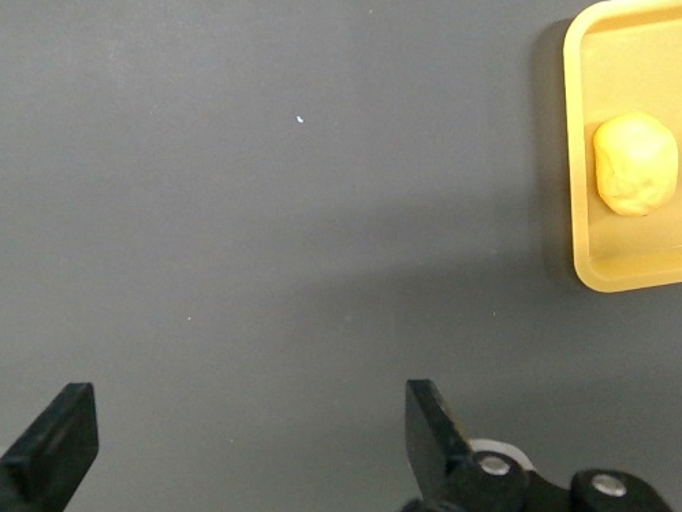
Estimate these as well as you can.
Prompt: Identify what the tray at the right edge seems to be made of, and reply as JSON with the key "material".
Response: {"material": "plastic"}

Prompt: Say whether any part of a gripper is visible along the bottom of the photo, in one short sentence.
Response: Yes, black gripper parts are visible along the bottom.

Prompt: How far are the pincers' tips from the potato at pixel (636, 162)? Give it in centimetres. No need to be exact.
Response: 43cm

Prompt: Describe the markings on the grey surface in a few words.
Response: Plain with a few tiny pale specks

